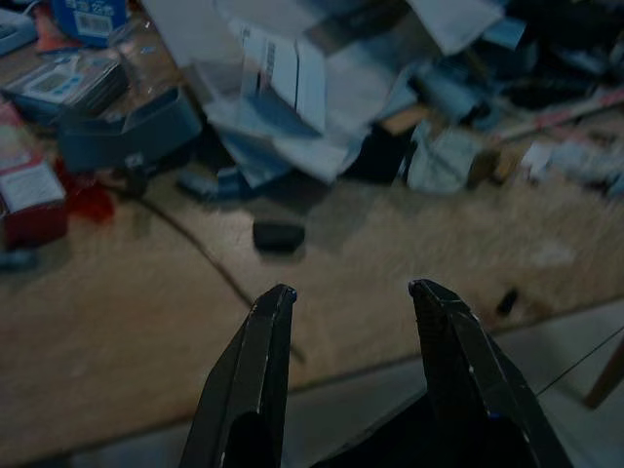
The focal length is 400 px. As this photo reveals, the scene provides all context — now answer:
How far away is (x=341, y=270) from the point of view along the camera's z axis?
255 millimetres

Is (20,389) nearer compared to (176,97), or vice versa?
(20,389)

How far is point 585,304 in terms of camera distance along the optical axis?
25.5 centimetres

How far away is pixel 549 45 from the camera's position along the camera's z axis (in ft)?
1.382

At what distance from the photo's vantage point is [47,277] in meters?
0.234

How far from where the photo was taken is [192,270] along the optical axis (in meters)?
0.246

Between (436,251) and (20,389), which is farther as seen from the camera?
(436,251)

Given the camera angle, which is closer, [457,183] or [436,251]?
[436,251]

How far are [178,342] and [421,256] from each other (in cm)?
16.1

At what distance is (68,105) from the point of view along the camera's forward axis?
0.312 metres

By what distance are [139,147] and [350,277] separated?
171 millimetres

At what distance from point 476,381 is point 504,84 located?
0.426 metres

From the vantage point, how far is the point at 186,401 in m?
0.194

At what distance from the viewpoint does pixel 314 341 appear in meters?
0.221

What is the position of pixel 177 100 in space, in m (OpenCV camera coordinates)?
(-0.098, -0.094, 0.274)

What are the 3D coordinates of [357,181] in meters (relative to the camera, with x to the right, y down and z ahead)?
(0.031, -0.042, 0.315)

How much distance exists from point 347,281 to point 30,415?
0.577ft

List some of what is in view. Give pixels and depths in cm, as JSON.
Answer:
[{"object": "small dark block", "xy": [278, 235], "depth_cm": 25.7}]
